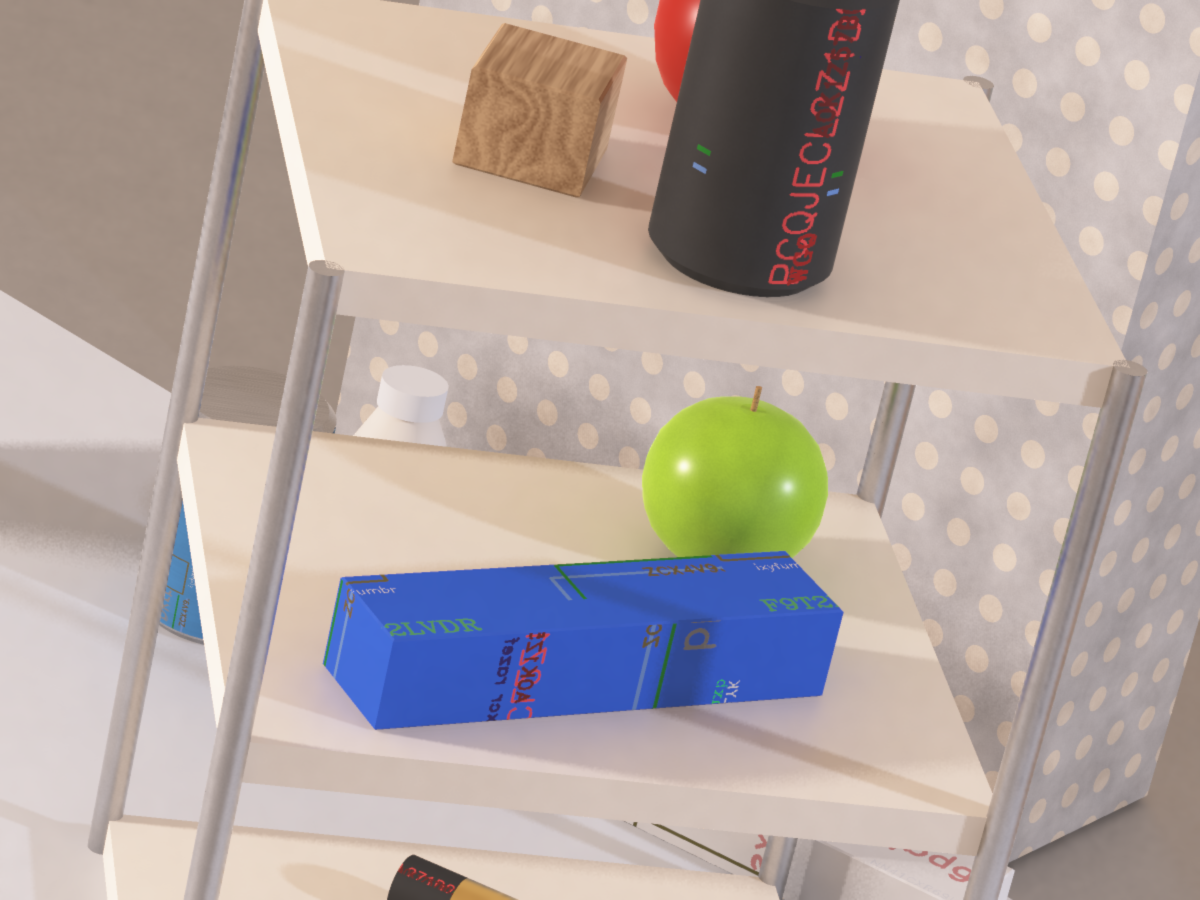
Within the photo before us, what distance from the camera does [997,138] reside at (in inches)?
74.39

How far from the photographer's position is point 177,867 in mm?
2012

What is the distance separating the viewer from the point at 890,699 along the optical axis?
186.7 centimetres

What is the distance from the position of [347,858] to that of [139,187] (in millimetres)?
2508

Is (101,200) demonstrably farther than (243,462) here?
Yes

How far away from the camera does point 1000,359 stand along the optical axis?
171.1 cm

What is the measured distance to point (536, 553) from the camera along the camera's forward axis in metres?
1.914

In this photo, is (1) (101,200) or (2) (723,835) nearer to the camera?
(2) (723,835)

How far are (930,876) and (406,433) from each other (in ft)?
1.003

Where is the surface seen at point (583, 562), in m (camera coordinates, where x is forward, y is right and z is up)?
(1.915, -0.006, -0.044)

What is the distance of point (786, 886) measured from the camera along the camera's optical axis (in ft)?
6.947

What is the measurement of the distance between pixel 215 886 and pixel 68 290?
255.3cm

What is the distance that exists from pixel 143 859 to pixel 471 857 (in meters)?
0.144

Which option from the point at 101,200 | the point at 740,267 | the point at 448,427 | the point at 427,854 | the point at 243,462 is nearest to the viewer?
the point at 740,267

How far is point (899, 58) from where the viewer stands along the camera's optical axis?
11.655ft

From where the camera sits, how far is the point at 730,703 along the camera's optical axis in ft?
6.029

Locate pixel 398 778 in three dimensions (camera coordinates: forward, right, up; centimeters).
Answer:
(175.5, -7.2, -11.8)
